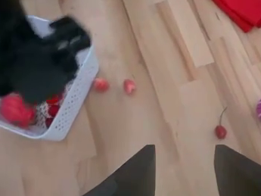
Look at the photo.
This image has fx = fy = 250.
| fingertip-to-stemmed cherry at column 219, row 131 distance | 35 cm |
